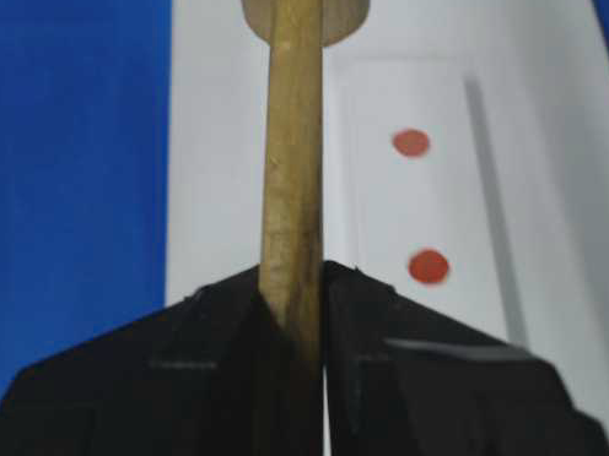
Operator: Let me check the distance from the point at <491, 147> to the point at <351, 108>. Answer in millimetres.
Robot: 72mm.
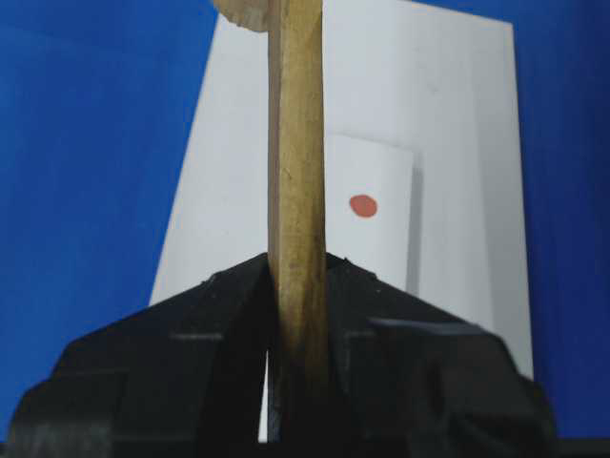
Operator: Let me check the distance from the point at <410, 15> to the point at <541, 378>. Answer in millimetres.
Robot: 287mm.
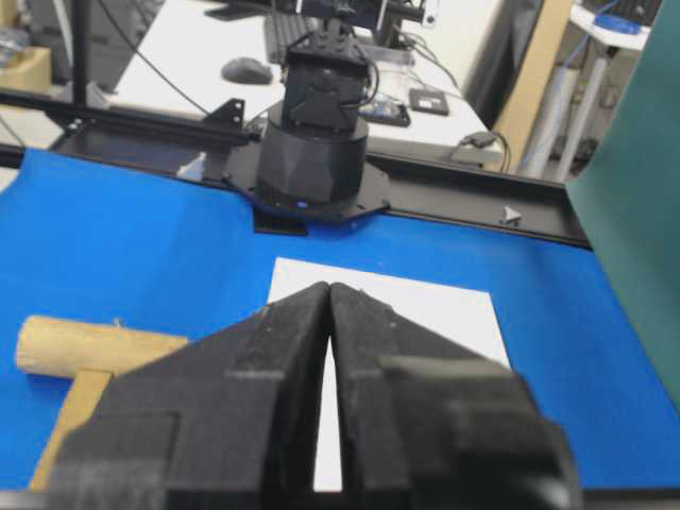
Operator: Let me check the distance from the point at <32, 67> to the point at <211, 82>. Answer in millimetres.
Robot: 1659mm.
